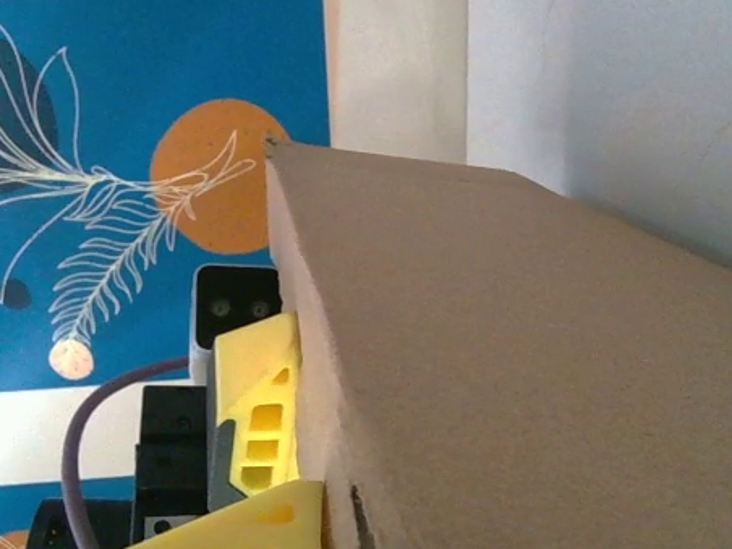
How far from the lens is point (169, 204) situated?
660mm

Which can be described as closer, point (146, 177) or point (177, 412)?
point (177, 412)

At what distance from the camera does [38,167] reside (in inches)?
24.79

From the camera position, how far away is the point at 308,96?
2.130 feet

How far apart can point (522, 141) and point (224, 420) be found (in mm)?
351

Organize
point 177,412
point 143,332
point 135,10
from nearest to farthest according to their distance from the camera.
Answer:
point 177,412
point 135,10
point 143,332

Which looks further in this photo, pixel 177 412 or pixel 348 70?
pixel 348 70

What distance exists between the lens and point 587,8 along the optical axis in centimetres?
36.1

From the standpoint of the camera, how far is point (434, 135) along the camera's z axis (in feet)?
2.208

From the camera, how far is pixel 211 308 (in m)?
0.282

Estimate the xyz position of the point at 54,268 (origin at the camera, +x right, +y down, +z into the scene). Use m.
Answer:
(-0.334, -0.007, 0.661)

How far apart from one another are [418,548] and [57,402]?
2.390 feet

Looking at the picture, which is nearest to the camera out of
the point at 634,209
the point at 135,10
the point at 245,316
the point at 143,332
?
the point at 245,316

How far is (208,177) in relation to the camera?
658 mm

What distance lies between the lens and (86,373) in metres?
0.695

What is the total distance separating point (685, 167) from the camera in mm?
281

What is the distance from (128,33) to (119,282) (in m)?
0.256

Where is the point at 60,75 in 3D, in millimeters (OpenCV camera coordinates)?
(-302, -197, 611)

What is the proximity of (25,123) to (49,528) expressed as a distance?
480 millimetres

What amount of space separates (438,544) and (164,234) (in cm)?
64.2

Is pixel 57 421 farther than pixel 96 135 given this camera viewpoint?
Yes

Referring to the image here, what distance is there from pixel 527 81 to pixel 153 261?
1.384ft

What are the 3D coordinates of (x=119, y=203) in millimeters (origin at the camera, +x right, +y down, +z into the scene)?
(-258, -75, 651)
